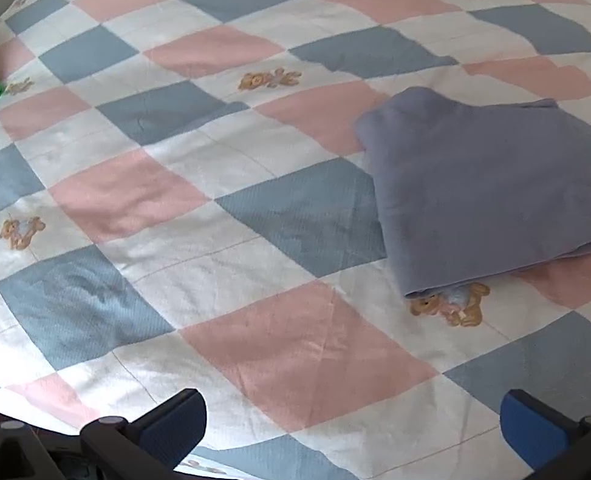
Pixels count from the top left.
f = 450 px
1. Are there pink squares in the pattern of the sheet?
Yes, there are.
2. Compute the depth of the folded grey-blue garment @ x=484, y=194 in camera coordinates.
389 mm
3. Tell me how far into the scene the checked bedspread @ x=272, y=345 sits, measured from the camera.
379 mm
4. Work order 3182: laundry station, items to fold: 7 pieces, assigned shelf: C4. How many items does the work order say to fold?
7 pieces
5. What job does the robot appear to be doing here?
It seems to be folding or handling a piece of cloth.
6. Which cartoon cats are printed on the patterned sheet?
The printed animals look like teddy bears, not cats.
